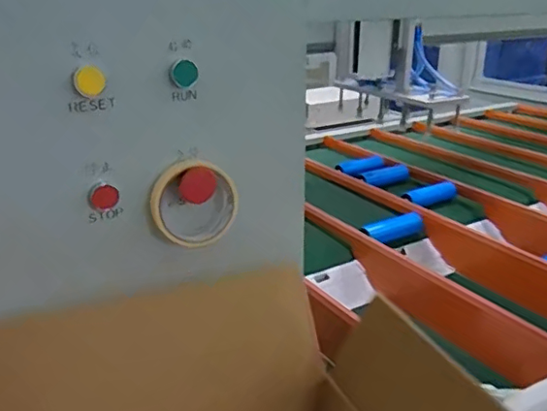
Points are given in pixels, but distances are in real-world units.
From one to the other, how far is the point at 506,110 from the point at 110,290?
184.7 cm

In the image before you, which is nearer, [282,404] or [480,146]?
[282,404]

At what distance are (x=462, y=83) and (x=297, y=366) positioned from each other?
2084 millimetres

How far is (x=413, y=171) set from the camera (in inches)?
53.86

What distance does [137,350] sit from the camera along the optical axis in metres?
0.694

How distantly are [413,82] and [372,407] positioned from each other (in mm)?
803

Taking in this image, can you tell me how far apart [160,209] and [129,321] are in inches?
7.68

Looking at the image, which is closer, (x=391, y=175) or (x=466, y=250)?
(x=466, y=250)

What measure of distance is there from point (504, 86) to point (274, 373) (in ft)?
6.496

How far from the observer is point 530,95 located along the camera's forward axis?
211.4cm

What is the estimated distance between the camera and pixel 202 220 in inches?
23.14

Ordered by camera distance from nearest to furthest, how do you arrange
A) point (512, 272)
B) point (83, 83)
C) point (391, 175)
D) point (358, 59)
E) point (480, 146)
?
point (83, 83)
point (512, 272)
point (358, 59)
point (391, 175)
point (480, 146)

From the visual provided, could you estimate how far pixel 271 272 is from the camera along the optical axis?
2.271ft

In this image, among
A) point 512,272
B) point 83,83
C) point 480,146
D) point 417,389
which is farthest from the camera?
point 480,146

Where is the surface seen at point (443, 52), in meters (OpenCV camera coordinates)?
(0.753, -0.676, 2.410)

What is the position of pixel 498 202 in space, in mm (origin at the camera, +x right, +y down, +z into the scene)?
(487, -7, 1182)

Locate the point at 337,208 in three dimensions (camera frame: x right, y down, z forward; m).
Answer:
(0.152, 0.008, 1.304)

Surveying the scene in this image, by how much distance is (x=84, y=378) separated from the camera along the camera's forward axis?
67.2cm

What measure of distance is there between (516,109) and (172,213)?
1854mm

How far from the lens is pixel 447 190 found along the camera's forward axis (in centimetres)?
122.2

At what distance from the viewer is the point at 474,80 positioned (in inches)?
94.93

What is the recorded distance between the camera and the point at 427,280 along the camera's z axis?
0.873 metres
